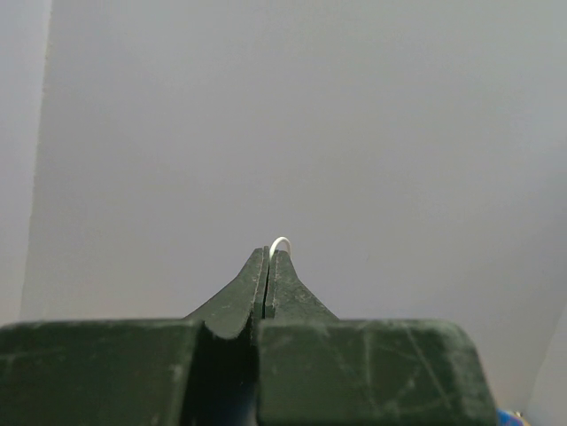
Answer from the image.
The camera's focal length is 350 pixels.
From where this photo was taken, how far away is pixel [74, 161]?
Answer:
606 mm
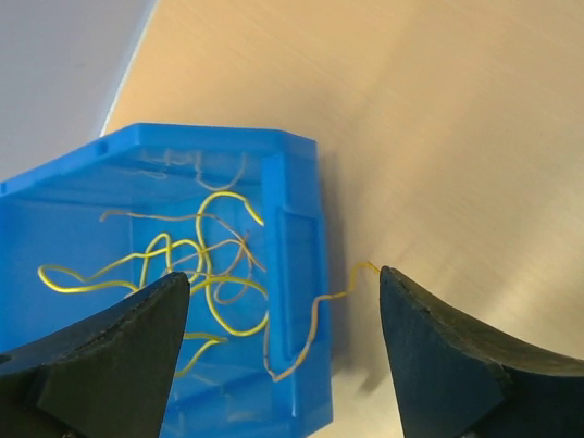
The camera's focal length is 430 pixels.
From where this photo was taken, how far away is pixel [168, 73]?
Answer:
375 mm
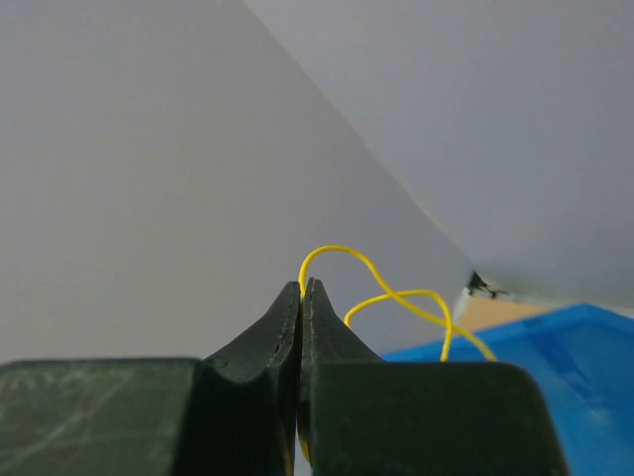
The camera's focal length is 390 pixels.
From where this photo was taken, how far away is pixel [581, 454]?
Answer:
283 mm
